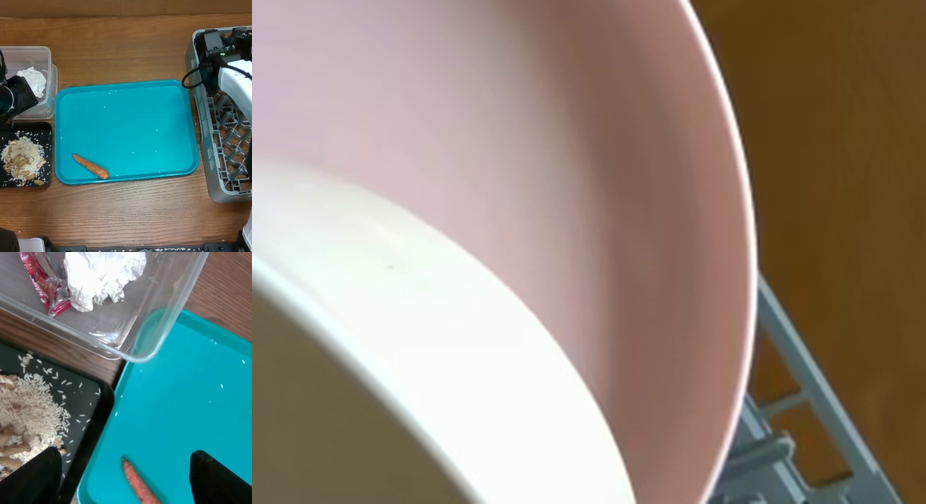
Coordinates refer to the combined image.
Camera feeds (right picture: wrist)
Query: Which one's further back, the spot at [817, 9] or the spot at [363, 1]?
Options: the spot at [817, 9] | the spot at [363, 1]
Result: the spot at [817, 9]
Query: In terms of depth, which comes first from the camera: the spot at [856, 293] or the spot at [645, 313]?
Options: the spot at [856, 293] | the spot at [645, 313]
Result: the spot at [645, 313]
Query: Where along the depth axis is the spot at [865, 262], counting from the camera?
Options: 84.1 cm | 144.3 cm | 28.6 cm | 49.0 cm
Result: 49.0 cm
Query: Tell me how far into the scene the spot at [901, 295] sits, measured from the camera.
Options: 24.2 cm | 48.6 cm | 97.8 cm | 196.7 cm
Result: 48.6 cm
